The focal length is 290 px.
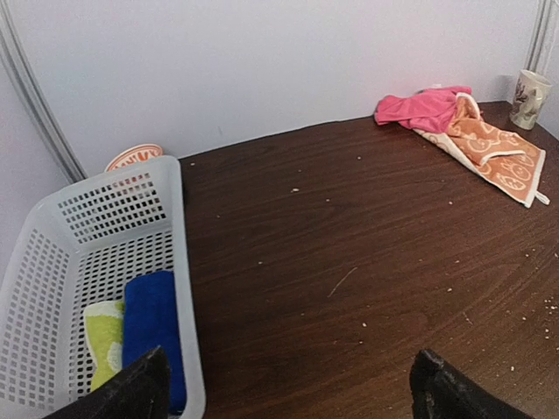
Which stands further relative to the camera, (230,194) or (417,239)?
(230,194)

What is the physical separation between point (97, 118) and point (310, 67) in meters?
0.410

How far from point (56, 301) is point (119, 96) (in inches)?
13.95

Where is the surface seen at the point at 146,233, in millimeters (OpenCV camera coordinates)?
(-217, 23, 417)

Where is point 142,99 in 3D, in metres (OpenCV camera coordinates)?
(-0.257, -0.213, 0.452)

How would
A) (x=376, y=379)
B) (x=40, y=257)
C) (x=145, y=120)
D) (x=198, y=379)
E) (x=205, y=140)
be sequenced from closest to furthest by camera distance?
(x=198, y=379), (x=376, y=379), (x=40, y=257), (x=145, y=120), (x=205, y=140)

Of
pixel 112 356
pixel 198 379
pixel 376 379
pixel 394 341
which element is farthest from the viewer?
pixel 394 341

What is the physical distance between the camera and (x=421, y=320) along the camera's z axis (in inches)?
11.91

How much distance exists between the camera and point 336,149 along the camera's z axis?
0.529 meters

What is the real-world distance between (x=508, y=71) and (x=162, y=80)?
0.876 metres

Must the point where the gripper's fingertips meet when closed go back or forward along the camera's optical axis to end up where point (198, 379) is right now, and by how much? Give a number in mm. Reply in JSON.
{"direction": "forward", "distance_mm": 94}

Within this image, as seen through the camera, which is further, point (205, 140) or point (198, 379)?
point (205, 140)

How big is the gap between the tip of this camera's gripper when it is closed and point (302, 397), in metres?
0.211

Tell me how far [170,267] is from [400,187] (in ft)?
1.214

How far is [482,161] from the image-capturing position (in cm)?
45.7

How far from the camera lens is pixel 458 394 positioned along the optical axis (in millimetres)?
61

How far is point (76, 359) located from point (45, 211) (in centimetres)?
22.3

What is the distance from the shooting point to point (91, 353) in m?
0.244

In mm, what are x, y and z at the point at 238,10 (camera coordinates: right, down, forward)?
(-79, -338, 393)

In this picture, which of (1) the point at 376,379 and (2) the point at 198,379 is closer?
(2) the point at 198,379

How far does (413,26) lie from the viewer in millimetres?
476

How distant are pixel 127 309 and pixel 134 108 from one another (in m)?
0.368

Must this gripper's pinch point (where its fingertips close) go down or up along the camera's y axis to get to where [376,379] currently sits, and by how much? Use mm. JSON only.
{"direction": "down", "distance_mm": 114}

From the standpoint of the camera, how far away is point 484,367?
0.827 feet

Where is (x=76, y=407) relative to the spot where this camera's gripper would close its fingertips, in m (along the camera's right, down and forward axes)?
(-0.054, -0.005, -0.043)

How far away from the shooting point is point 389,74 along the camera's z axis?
21.63 inches

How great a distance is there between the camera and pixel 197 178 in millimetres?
505
